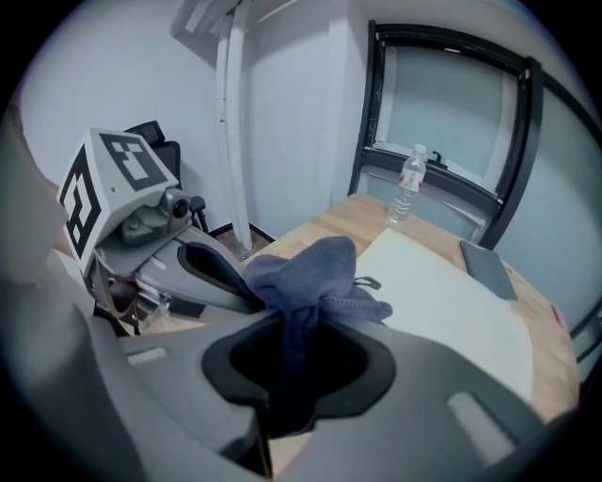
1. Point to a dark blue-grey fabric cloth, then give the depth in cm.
column 315, row 268, 11.0 centimetres
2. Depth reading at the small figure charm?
This photo doesn't show any small figure charm.
